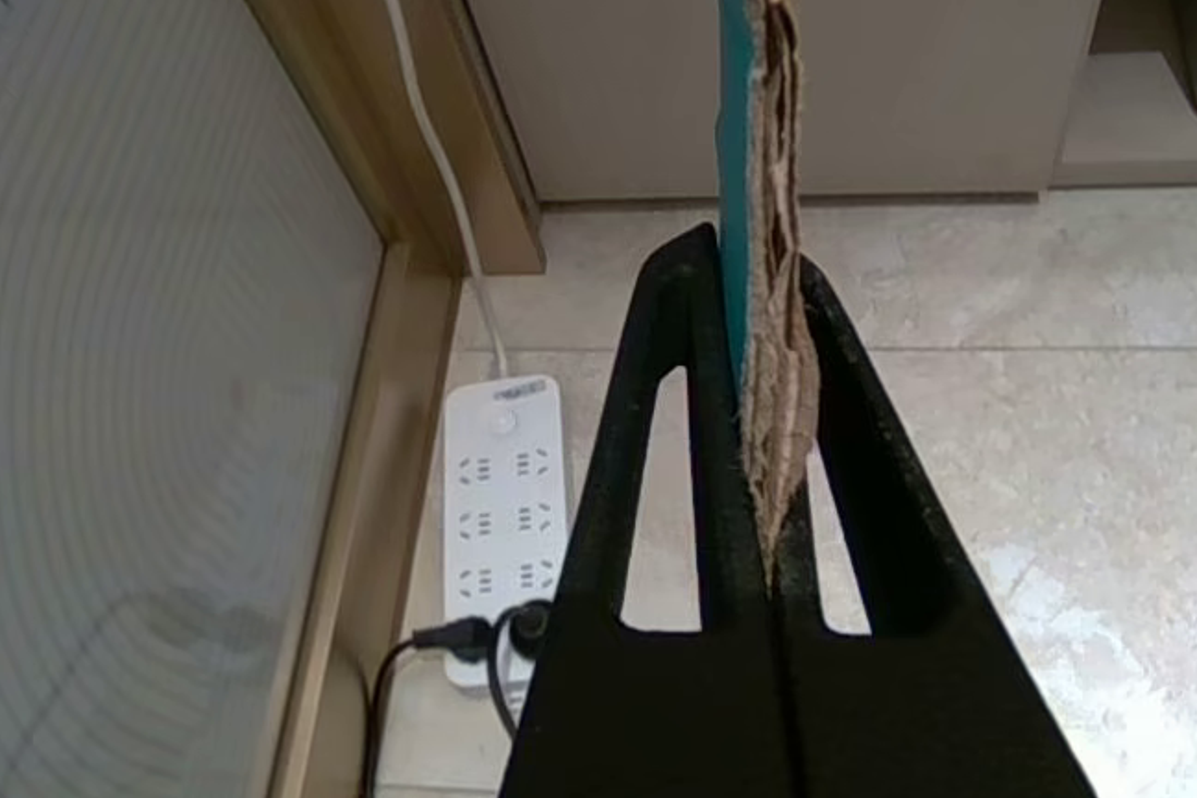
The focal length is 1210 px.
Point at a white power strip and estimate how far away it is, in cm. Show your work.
Position in the image: (505, 442)
Endpoints: (507, 379), (507, 606)
Apparent size = 606 − 379 = 227 px
True size ≈ 16.8 cm
Depth = focal length × true size / apparent size = 1210 × 16.8 / 227 = 89.6 cm
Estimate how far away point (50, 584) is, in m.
0.499
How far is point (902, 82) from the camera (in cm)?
81.9
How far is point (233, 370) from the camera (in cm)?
64.9
